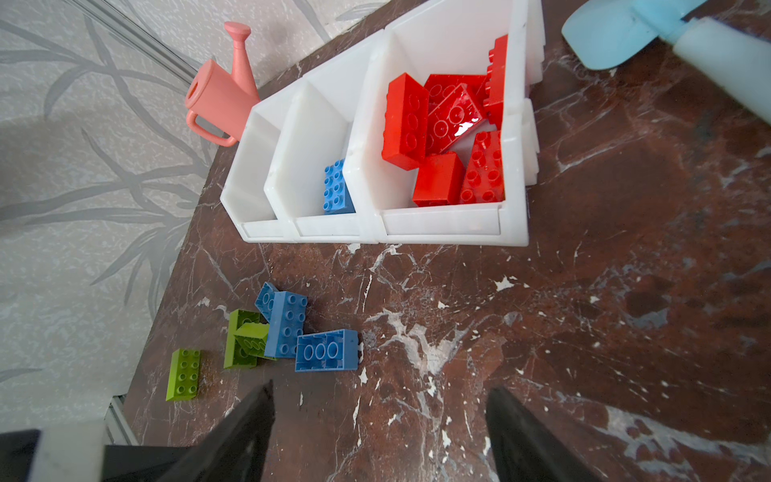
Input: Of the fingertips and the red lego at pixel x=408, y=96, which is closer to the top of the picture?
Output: the red lego at pixel x=408, y=96
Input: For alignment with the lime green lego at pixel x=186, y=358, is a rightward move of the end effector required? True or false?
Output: false
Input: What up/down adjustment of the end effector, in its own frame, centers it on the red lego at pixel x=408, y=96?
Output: up: 88 mm
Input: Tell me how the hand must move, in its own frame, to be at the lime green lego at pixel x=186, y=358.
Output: left: 282 mm / down: 244 mm / forward: 235 mm
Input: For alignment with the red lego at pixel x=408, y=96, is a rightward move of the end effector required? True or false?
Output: true
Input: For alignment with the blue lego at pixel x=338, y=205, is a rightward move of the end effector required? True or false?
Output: false
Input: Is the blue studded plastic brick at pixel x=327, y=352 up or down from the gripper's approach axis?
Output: down
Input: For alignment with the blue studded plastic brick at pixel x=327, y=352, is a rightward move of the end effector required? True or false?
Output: false
